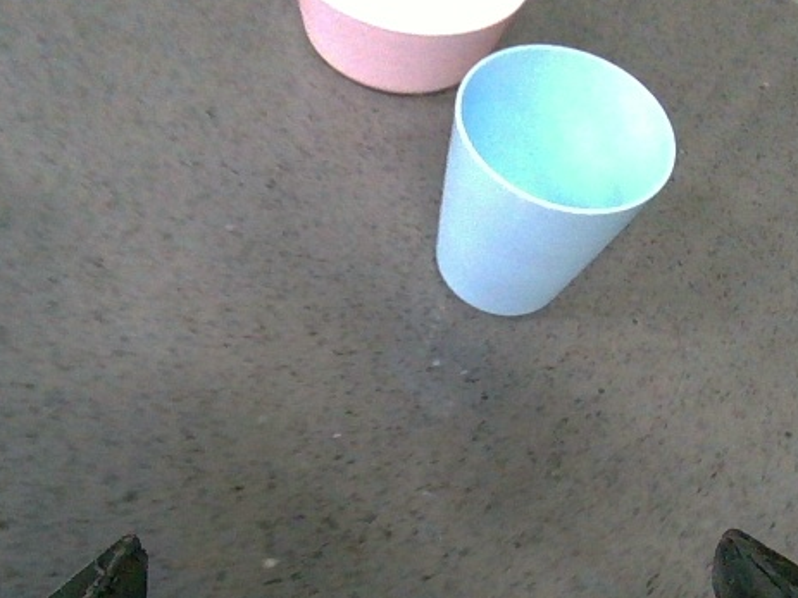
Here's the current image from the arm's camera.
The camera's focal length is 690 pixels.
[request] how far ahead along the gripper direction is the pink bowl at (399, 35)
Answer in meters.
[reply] 0.267 meters along the approach axis.
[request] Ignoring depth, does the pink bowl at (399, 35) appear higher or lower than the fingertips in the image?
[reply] In the image, the pink bowl at (399, 35) appears higher than the fingertips.
